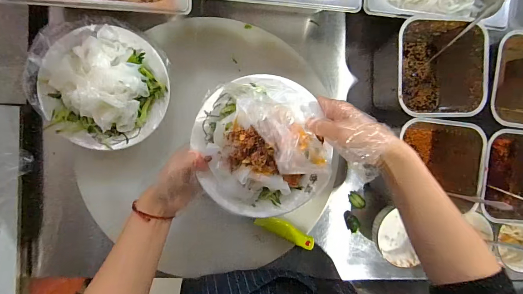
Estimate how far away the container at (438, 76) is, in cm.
52.5
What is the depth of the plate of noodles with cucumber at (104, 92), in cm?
44.3
